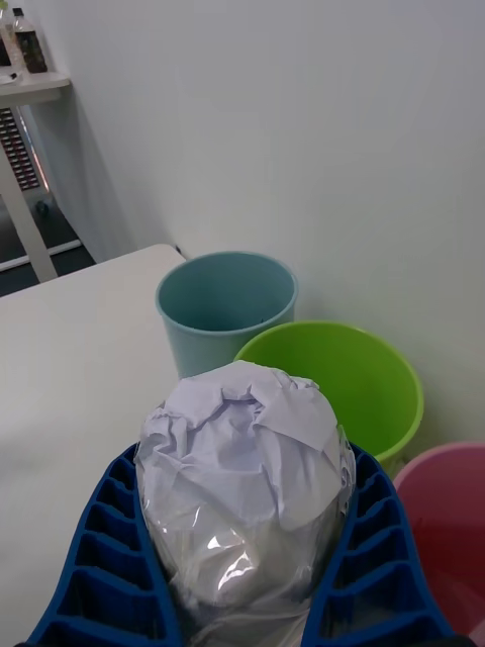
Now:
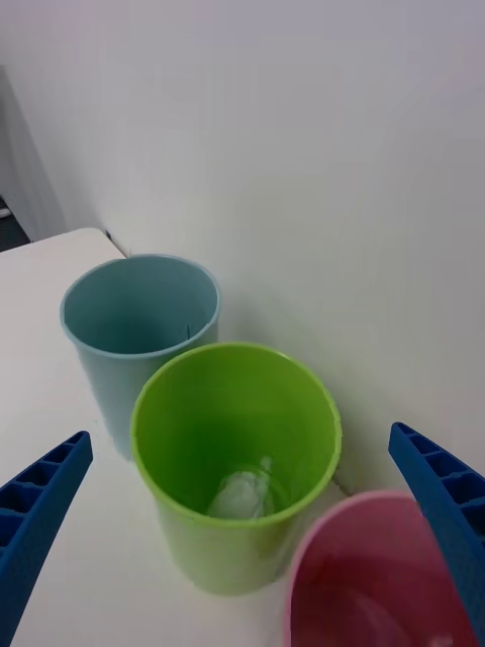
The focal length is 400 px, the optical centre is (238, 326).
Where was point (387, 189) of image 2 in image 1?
[458, 166]
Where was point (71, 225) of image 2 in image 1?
[141, 245]
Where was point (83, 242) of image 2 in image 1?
[155, 255]
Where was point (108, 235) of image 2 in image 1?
[177, 248]
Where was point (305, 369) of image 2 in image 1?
[382, 342]
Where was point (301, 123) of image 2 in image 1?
[372, 118]
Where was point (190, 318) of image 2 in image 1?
[263, 311]
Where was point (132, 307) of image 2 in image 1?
[210, 302]
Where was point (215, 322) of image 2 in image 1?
[292, 307]
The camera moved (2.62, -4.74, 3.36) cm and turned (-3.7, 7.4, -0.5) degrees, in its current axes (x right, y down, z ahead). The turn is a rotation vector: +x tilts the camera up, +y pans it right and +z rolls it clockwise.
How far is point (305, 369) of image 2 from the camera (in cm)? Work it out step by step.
Match in image 1: (382, 342)
Lens distortion: small
Without the rotation = (382, 342) rotated by (3.7, -7.4, 0.5) degrees = (326, 317)
Parallax in y = 317 - 369 = -52 px
Pixels from centre = 317 - 326 = -9 px
Depth = (focal length · move down - pixels from centre · move ahead) / parallax = (400 · (-4.74) - (-9) · 3.36) / (-52) = (-1896 - (-30.24)) / (-52) = -1865.76 / (-52) = 35.9 cm
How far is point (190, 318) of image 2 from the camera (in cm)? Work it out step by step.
Match in image 1: (263, 311)
Lens distortion: small
Without the rotation = (263, 311) rotated by (3.7, -7.4, 0.5) degrees = (211, 285)
Parallax in y = 285 - 318 = -33 px
Pixels from centre = 285 - 326 = -41 px
Depth = (focal length · move down - pixels from centre · move ahead) / parallax = (400 · (-4.74) - (-41) · 3.36) / (-33) = (-1896 - (-137.76)) / (-33) = -1758.24 / (-33) = 53.3 cm
